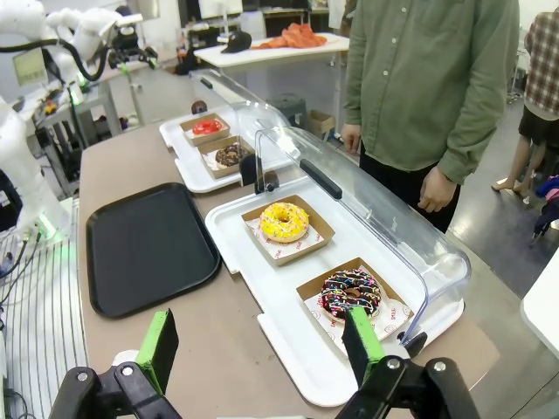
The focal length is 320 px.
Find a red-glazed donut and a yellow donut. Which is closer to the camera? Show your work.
Red-glazed donut: pixel (212, 126), depth ≈ 94.2 cm
Yellow donut: pixel (284, 222), depth ≈ 61.7 cm
Depths: 61.7 < 94.2
Answer: yellow donut
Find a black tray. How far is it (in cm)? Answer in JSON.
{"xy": [152, 250], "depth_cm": 60.7}
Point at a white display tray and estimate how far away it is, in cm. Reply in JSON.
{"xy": [320, 373], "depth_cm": 40.6}
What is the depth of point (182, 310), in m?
0.501
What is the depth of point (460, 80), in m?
0.547
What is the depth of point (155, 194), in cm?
75.0
